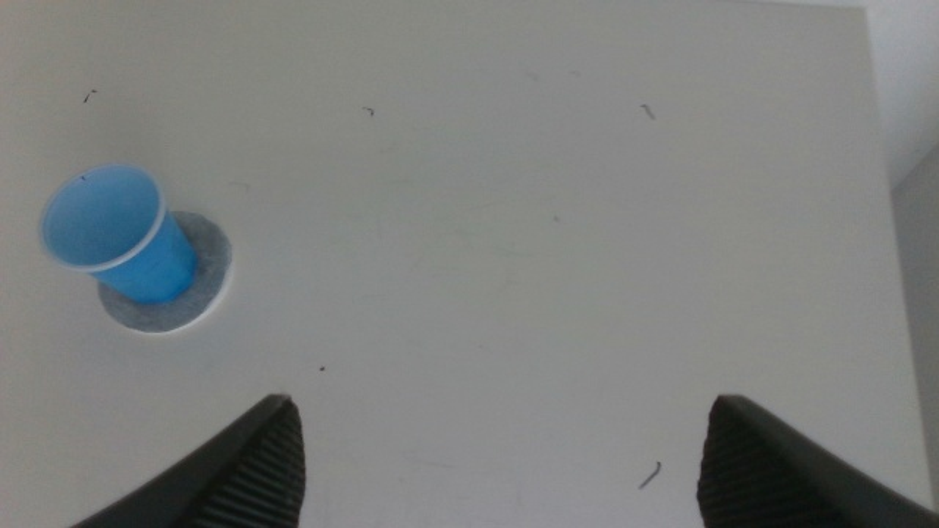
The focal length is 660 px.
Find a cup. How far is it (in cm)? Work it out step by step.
Pixel: (112, 235)
Edge pixels: (100, 281), (151, 178)
Span in the image = sqrt((151 - 100)**2 + (281 - 178)**2) = 115 px
True span ~ 6.6 cm
Depth = focal length * true span / span in the image = 660 * 6.6 / 115 = 37.9 cm
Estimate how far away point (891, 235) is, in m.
0.461
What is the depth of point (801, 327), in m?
0.433
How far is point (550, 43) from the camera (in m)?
0.544
